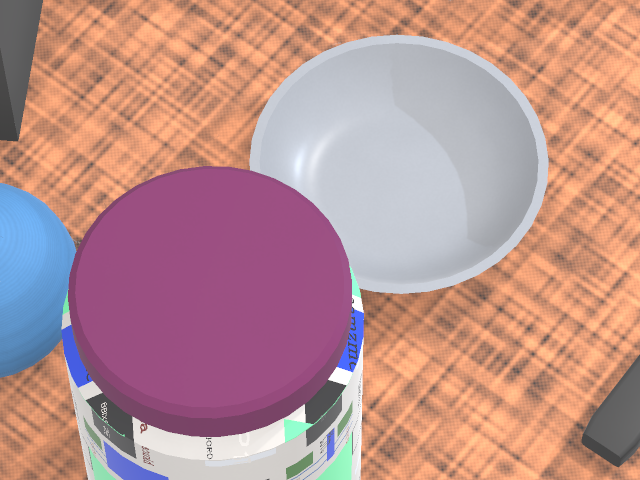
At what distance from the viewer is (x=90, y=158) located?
856 millimetres

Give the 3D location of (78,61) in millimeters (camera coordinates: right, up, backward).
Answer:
(-74, 55, -873)

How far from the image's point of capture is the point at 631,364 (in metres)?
0.822

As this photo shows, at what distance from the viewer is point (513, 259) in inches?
33.04

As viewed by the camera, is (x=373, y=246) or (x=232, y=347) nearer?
(x=232, y=347)

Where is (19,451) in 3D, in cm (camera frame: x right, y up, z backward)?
(-8.6, -6.0, -81.0)

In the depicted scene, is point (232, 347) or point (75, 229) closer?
point (232, 347)

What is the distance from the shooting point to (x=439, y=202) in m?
0.844

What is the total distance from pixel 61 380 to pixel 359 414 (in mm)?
110

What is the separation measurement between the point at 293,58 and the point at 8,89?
9.4 cm

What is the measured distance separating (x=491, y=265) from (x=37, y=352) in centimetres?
13.3

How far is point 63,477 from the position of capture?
31.74 inches

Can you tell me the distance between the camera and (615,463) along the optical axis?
805 mm

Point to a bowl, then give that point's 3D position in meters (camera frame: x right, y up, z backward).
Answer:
[408,158], at (0.027, 0.024, -0.851)

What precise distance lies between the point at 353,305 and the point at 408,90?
0.501ft

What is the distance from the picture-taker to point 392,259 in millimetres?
834

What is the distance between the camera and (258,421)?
695mm
